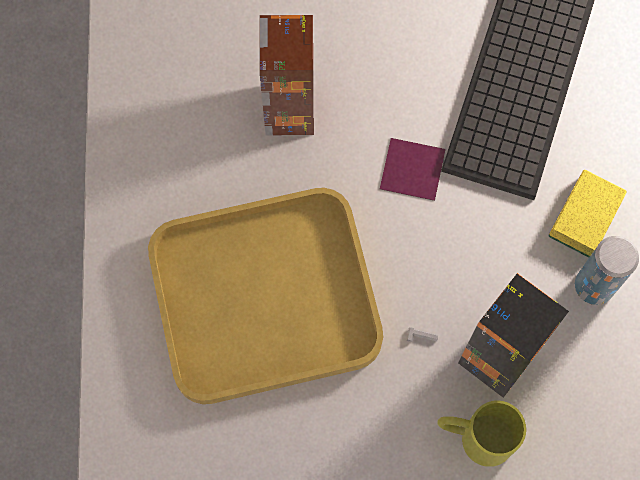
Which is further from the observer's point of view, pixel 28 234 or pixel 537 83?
pixel 28 234

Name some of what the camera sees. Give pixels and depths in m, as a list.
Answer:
- tray [264,295]: 1.613 m
- tile [412,169]: 1.669 m

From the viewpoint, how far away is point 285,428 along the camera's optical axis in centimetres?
156.2

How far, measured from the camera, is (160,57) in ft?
5.65

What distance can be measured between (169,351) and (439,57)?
555 millimetres

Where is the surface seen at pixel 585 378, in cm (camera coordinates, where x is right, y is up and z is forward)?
(33.9, -17.7, 158.3)

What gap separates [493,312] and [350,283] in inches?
10.91

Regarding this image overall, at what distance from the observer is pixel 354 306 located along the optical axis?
1.61m

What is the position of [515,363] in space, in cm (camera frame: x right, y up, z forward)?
(22.4, -14.1, 141.8)

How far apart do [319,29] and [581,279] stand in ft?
1.66

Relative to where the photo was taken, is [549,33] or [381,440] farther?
[549,33]

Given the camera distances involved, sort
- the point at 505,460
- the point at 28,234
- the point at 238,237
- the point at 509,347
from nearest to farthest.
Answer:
1. the point at 509,347
2. the point at 505,460
3. the point at 238,237
4. the point at 28,234

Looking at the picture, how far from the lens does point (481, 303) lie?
1.61 m

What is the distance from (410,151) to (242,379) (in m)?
0.38

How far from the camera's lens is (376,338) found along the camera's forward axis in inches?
62.56

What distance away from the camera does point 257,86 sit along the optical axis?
171.0cm

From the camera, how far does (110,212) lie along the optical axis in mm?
1652

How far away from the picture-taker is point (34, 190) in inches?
104.96
